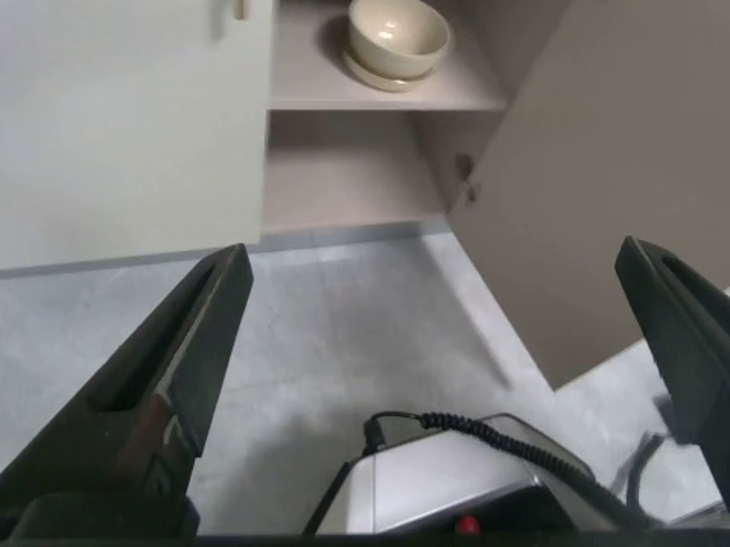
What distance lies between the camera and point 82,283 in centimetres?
88.9

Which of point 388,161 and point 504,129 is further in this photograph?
point 388,161

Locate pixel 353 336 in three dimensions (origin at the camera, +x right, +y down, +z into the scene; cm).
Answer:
(-2.0, 12.2, 96.4)

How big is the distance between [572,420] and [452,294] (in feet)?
1.206

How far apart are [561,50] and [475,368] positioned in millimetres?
603

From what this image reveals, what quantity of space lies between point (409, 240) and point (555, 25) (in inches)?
20.18

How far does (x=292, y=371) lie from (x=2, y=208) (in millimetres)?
490

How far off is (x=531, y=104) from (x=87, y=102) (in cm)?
59.8

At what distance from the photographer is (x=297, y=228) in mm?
904

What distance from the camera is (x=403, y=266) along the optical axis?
1050 mm

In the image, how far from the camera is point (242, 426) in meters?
0.851

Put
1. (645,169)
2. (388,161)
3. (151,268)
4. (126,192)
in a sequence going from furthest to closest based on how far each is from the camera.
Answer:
(388,161) → (151,268) → (126,192) → (645,169)

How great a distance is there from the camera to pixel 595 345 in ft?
2.419

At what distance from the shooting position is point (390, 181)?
102.5 cm

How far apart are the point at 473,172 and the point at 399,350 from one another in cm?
37.1

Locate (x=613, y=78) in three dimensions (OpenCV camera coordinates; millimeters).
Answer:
(319, -251, 614)

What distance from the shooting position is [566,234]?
0.741 metres

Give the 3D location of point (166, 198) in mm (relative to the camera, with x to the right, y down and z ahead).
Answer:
(-282, -108, 731)

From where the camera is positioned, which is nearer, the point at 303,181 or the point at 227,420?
the point at 227,420

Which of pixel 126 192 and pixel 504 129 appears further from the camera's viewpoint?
pixel 504 129

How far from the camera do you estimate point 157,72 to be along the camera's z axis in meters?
0.553

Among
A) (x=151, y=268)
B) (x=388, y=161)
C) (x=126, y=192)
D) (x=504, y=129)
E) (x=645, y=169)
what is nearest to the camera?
(x=645, y=169)

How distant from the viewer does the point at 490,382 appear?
998 mm
